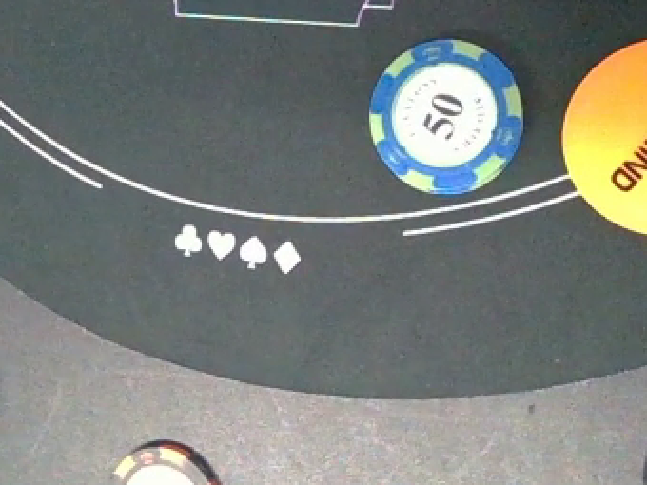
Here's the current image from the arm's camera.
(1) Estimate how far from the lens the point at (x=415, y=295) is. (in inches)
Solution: 8 inches.
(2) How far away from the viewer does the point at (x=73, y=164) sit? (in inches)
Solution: 9 inches.
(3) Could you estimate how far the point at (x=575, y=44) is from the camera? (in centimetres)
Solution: 19 centimetres.
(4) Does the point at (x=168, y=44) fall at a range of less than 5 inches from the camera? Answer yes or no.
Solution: No.
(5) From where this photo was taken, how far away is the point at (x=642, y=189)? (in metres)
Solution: 0.19 metres.
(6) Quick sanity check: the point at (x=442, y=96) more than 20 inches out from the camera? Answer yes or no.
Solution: No.
